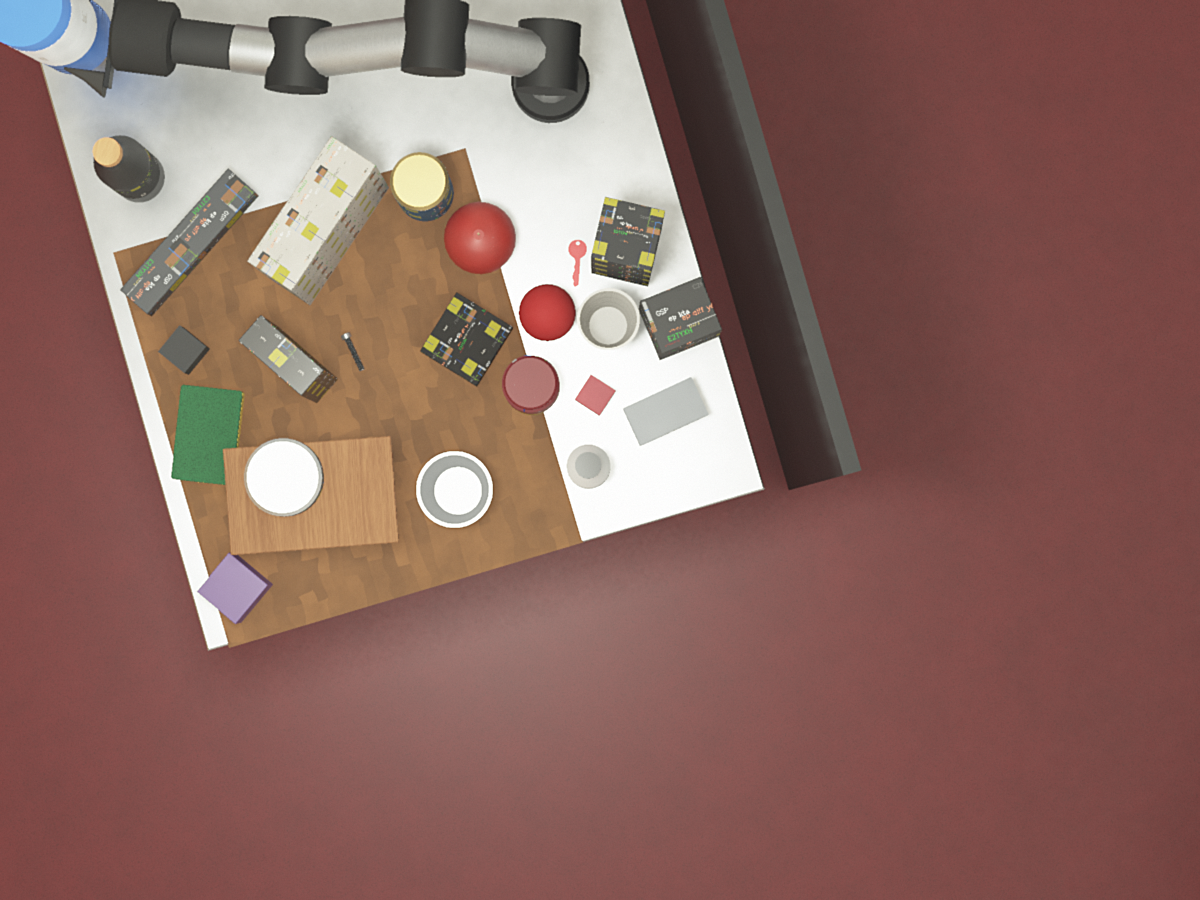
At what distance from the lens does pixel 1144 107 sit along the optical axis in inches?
165.35

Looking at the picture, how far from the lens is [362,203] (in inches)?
132.96

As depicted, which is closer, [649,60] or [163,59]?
[163,59]

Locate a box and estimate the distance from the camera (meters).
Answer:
(466,339), 3.464 meters

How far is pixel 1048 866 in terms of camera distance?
4168mm

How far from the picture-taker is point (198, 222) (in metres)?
3.460

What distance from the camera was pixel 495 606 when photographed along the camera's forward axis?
13.712 feet

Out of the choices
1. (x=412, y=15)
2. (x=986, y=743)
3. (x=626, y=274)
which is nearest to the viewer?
(x=412, y=15)

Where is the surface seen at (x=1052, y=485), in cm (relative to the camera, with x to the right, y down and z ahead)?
(62.8, 4.9, 418.4)

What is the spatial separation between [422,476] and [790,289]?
1.579ft

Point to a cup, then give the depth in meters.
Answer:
[608,319], 3.493 meters

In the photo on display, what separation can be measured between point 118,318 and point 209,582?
1.086ft

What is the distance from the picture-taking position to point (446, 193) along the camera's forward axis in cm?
338.5

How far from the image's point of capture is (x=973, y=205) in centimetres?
419.6

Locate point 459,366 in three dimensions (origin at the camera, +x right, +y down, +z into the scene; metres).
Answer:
(-0.161, -0.096, 3.463)

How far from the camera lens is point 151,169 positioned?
11.151 feet

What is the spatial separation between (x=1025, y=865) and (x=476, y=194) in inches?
51.92

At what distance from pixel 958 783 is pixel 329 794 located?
2.854 ft

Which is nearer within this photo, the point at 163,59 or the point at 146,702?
the point at 163,59
